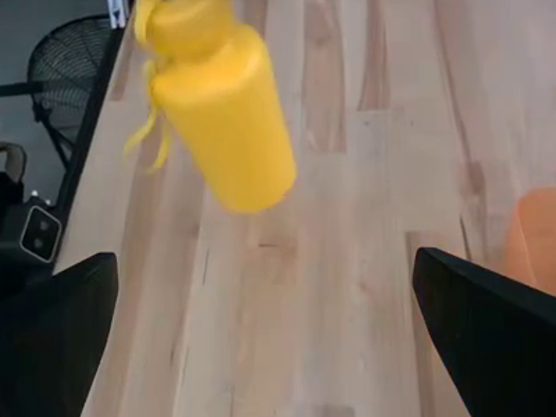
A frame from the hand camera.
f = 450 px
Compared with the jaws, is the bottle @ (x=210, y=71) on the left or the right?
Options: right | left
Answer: left
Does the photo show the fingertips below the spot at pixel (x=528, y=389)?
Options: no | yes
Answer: no
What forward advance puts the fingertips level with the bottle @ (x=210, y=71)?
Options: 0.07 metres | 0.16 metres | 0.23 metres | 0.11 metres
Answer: 0.16 metres
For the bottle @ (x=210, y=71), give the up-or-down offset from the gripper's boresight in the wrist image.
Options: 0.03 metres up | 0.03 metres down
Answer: 0.03 metres up
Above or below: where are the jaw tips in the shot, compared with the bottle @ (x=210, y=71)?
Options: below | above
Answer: below
